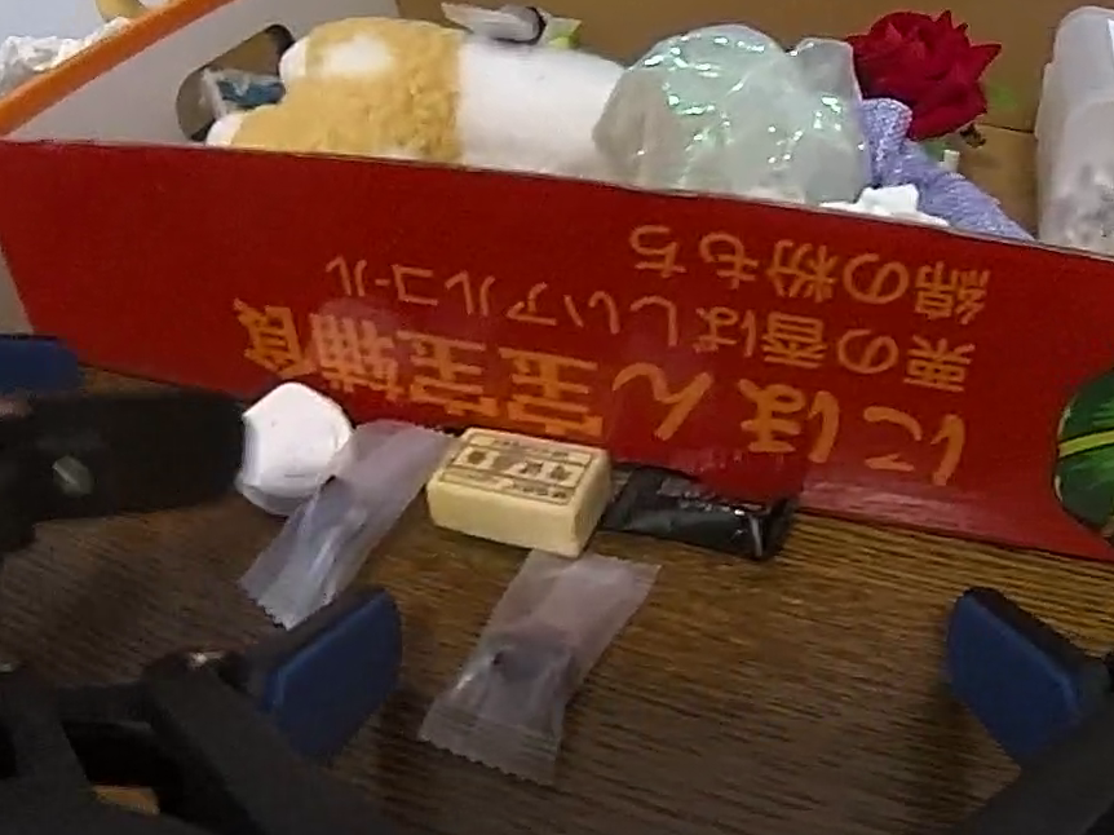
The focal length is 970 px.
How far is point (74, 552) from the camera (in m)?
0.177
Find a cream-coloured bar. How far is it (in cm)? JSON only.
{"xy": [520, 507], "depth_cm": 17.7}
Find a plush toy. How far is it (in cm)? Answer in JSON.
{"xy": [407, 93], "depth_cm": 24.2}
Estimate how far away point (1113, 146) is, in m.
0.230
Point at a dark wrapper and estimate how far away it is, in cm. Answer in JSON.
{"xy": [704, 513], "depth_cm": 18.4}
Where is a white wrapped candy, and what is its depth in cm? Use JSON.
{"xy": [297, 445], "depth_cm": 18.6}
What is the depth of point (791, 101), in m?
0.194
